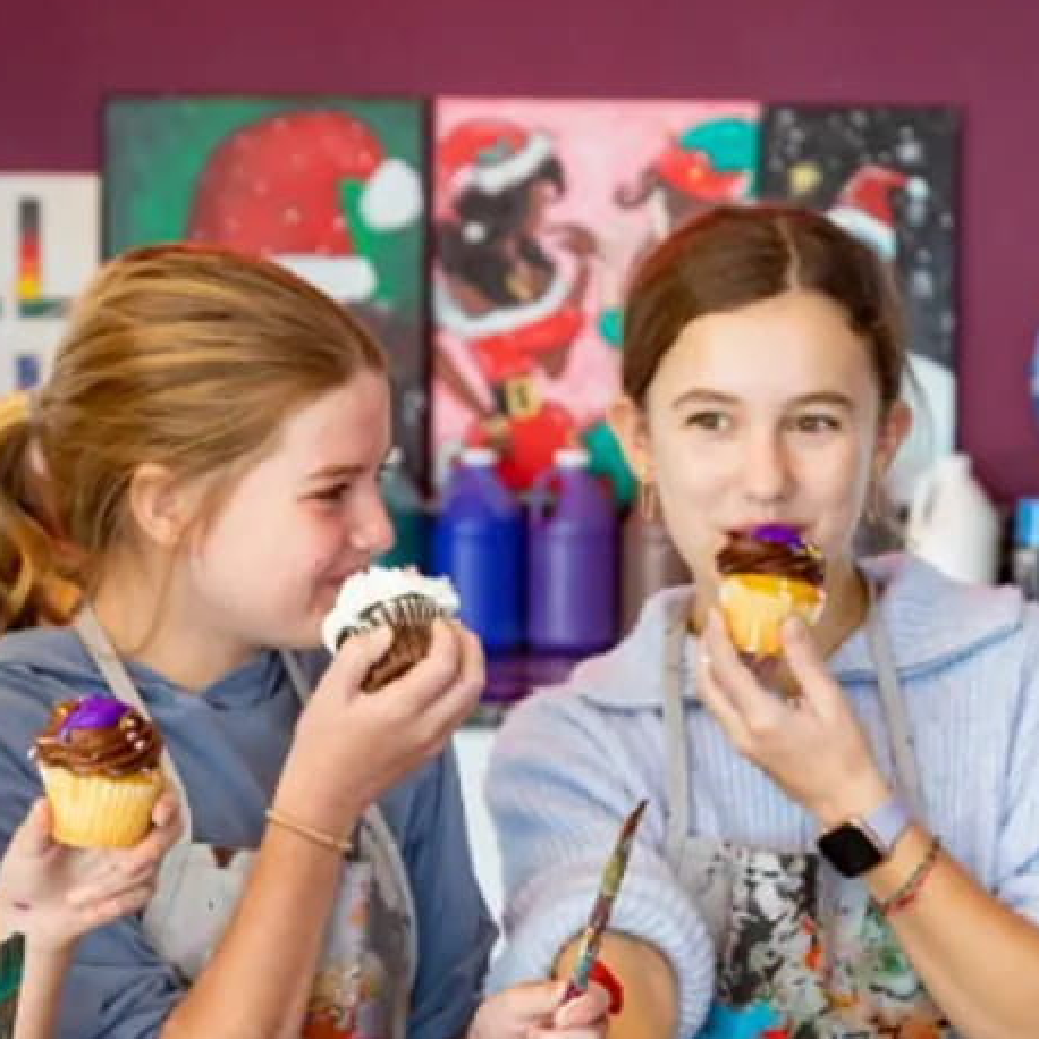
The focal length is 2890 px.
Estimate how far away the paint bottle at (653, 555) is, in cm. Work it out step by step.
Endpoints: (635, 498), (635, 623)
Actual span ≈ 16.5 cm
Span in the image = 623 - 498 = 125 px
Distance from the camera = focal length × actual span / span in the image = 2890 × 16.5 / 125 = 381.5 cm
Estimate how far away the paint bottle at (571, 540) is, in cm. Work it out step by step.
Endpoints: (572, 448), (572, 656)
Actual span ≈ 27.9 cm
Span in the image = 656 - 448 = 208 px
Distance from the camera = focal length × actual span / span in the image = 2890 × 27.9 / 208 = 387.6 cm
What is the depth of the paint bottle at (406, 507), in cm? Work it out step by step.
Endpoints: (399, 448), (401, 566)
Actual span ≈ 15.9 cm
Span in the image = √((401 - 399)² + (566 - 448)²) = 118 px
Distance from the camera = focal length × actual span / span in the image = 2890 × 15.9 / 118 = 389.4 cm
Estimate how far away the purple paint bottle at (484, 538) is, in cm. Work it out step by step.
Endpoints: (485, 449), (485, 652)
Actual span ≈ 27.2 cm
Span in the image = 652 - 449 = 203 px
Distance from the camera = focal length × actual span / span in the image = 2890 × 27.2 / 203 = 387.2 cm
